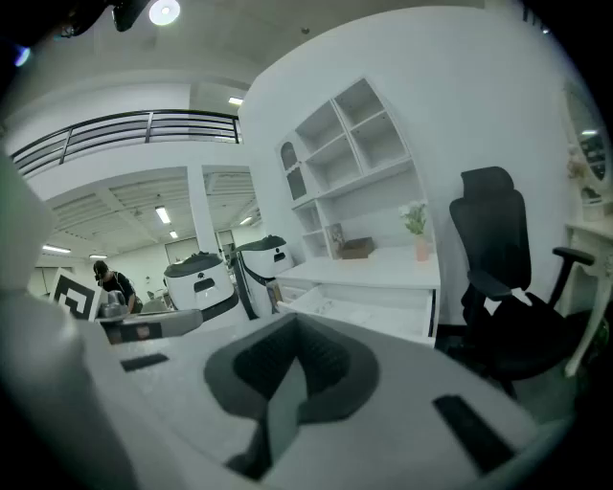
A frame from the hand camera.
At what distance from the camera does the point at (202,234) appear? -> 1.62 m
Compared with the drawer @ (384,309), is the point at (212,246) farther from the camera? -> Yep
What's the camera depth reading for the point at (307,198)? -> 1.11 m
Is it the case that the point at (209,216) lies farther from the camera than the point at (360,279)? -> Yep
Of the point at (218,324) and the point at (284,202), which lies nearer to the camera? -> The point at (218,324)
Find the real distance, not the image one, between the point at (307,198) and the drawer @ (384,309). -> 0.91 m
